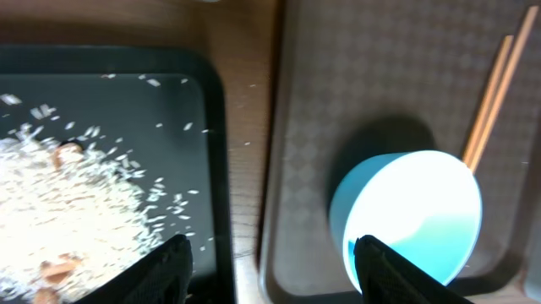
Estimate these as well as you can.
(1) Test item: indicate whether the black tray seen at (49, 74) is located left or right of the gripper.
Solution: Left
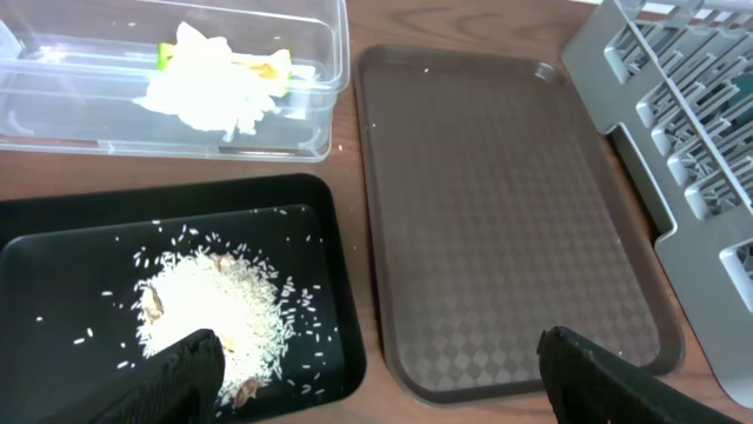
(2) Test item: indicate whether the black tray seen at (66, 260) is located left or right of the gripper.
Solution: Left
